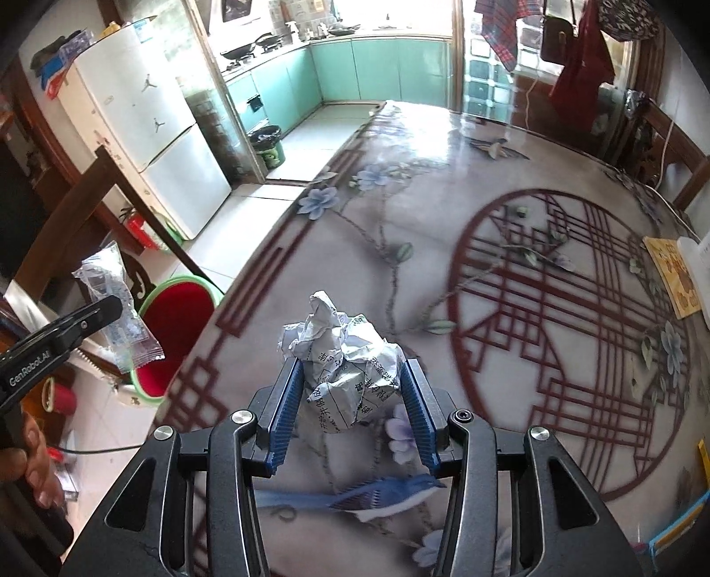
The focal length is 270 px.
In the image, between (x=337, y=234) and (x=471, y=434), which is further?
(x=337, y=234)

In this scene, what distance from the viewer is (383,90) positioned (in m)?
2.04

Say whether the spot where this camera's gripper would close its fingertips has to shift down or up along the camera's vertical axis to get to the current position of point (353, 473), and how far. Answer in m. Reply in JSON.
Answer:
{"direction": "down", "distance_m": 0.117}

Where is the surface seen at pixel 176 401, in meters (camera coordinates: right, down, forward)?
(-0.198, 0.125, 0.245)

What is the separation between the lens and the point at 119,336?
0.507ft

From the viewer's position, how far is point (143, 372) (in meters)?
0.39

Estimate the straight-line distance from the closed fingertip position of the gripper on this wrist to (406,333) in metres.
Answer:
0.13

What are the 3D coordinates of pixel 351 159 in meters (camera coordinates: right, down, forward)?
(0.002, -0.218, 0.413)

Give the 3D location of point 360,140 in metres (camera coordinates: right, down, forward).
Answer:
(0.018, -0.276, 0.444)

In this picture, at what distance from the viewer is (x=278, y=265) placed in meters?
0.32

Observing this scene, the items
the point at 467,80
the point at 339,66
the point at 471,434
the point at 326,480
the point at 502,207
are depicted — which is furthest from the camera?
the point at 339,66

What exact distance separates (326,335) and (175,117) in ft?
5.58

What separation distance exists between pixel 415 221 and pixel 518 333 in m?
0.18

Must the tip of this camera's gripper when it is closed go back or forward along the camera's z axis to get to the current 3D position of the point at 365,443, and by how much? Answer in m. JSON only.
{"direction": "forward", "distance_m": 0.076}

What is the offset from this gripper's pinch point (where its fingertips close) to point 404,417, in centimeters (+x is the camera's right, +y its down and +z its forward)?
(4.5, 7.2, 8.2)

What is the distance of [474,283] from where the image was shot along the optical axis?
26.5 cm

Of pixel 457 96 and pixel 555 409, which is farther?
pixel 457 96

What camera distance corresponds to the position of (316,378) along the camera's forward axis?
4.50 inches

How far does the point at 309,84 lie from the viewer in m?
2.05

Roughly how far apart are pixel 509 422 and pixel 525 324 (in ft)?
0.33

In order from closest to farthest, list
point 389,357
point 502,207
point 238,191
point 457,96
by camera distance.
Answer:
point 389,357, point 502,207, point 457,96, point 238,191

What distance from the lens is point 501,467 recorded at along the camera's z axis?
2.36 inches

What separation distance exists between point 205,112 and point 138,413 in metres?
1.82

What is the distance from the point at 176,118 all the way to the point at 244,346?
1587 mm

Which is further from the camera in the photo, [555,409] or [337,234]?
[337,234]

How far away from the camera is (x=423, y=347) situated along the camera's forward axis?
0.791ft

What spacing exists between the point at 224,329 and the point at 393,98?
2.65 meters
